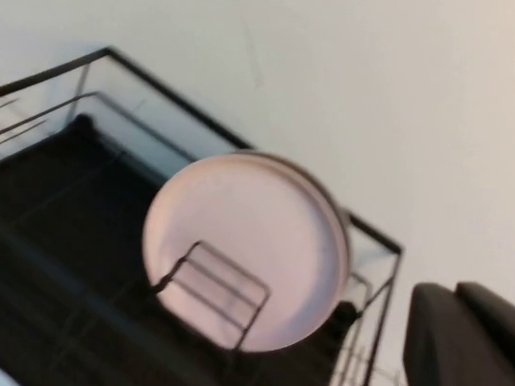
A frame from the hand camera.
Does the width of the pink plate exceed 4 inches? Yes.
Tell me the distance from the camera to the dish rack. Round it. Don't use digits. Twenty-two inches.
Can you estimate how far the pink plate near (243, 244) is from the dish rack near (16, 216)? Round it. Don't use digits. Nine inches.
